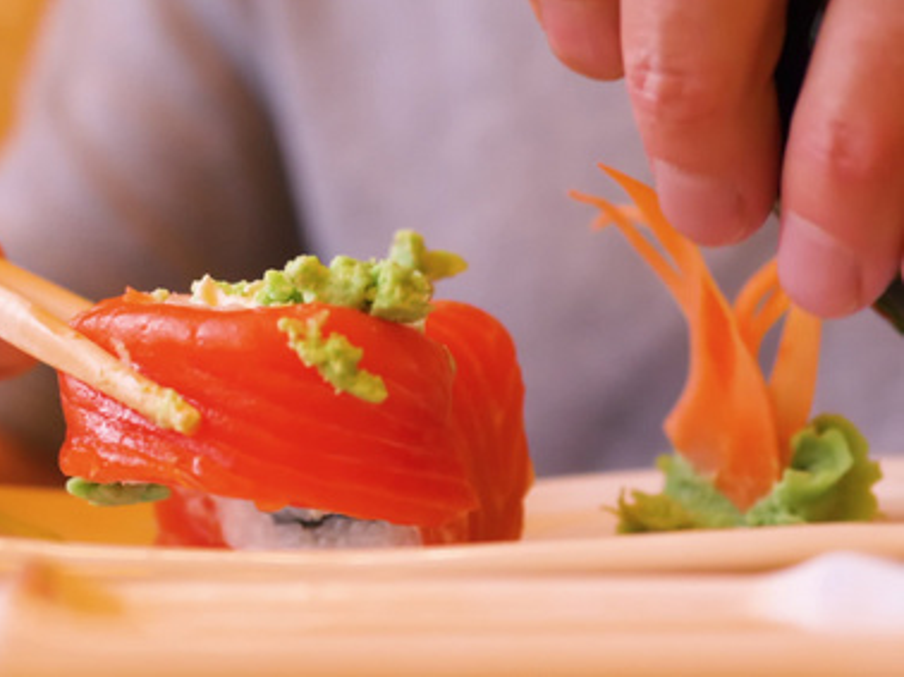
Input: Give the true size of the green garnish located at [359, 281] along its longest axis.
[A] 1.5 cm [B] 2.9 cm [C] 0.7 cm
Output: B
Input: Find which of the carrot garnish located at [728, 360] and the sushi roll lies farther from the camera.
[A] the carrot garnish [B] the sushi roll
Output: A
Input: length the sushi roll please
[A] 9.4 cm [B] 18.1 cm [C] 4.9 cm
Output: C
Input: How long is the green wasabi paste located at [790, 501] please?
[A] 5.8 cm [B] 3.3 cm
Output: B
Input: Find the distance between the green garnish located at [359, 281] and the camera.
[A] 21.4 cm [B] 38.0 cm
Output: A
